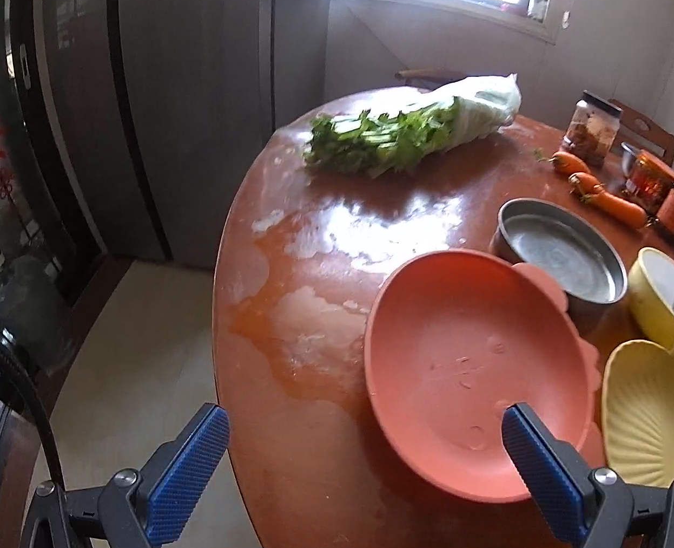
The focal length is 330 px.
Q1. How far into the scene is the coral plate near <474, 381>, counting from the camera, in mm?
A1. Around 170 millimetres.

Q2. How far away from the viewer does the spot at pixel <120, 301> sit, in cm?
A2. Estimated at 114.9 centimetres.

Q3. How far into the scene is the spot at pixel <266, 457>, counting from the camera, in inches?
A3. The camera is 5.6 inches from the spot at pixel <266, 457>.

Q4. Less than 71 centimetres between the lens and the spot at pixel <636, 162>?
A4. Yes

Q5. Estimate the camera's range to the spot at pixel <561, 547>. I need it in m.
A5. Around 0.098 metres.

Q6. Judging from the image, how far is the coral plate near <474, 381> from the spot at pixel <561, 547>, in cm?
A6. roughly 11.5 centimetres

